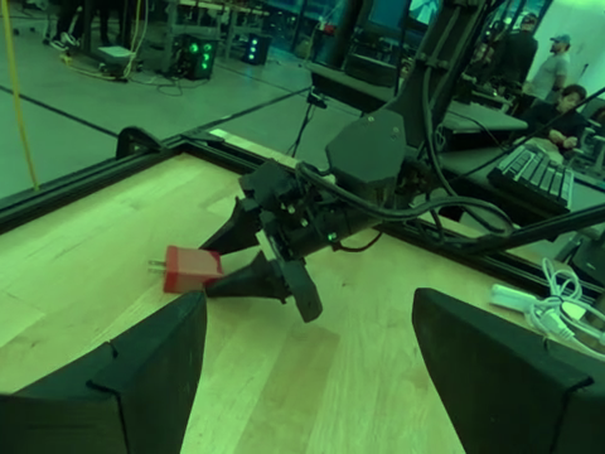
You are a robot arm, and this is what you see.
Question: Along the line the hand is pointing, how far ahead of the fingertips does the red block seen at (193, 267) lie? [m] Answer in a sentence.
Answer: The axial distance from the jaws to the red block seen at (193, 267) is 0.270 metres.

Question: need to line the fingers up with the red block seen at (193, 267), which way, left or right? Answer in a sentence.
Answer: To bring the tool in line with the red block seen at (193, 267), nudge it left.

